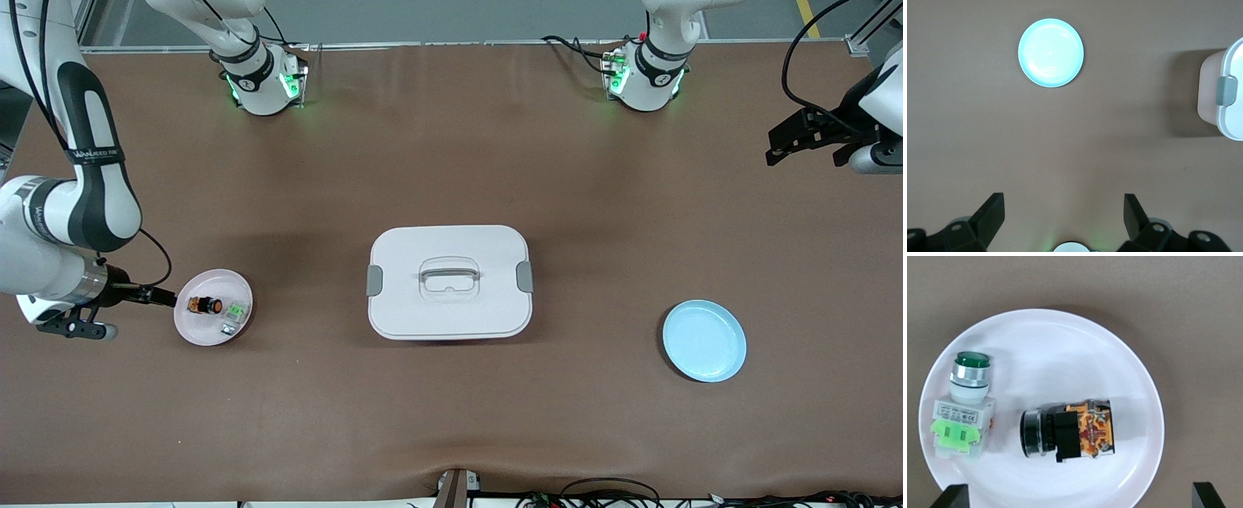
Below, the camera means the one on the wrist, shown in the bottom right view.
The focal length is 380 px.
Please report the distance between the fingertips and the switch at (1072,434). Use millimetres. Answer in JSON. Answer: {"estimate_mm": 111}
